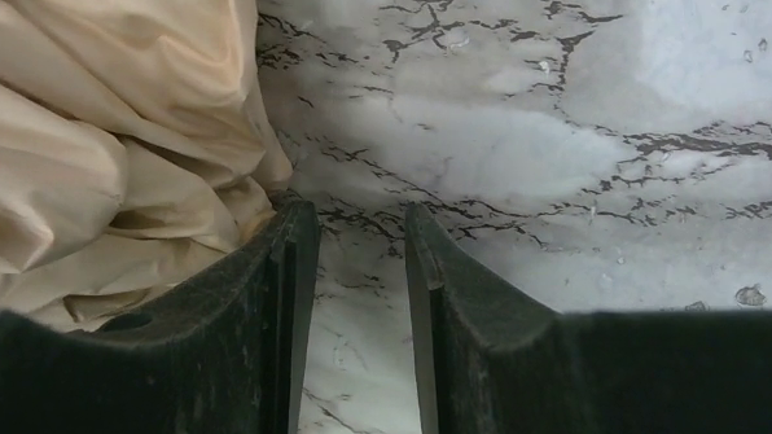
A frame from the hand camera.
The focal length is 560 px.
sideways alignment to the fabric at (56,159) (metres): left by 0.053
